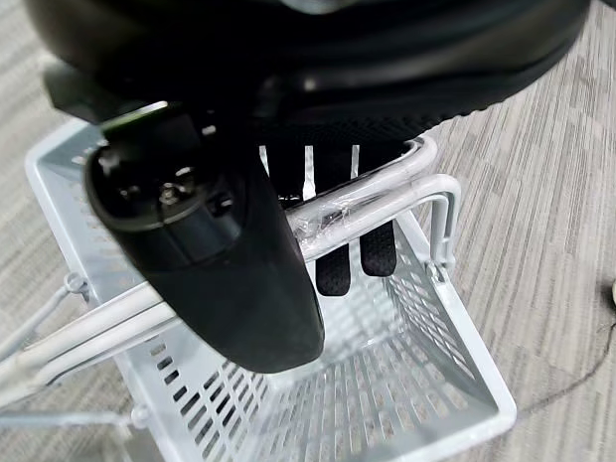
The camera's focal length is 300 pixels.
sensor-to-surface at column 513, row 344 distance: 725 millimeters.
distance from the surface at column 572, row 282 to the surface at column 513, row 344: 290 millimeters.
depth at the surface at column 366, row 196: 99 millimeters.
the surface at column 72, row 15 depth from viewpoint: 39 millimeters.
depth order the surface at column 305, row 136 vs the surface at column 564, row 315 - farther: The surface at column 564, row 315.
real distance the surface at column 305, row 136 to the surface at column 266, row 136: 9 millimeters.
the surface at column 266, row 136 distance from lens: 64 millimeters.
